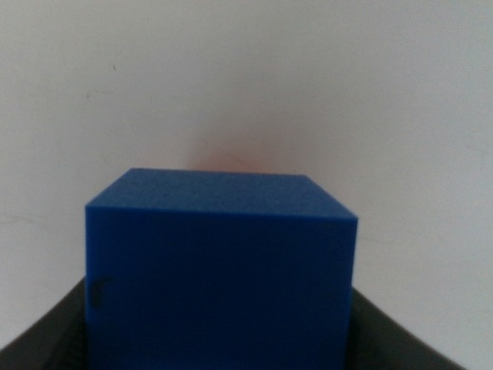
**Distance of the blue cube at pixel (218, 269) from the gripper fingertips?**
0.027 m

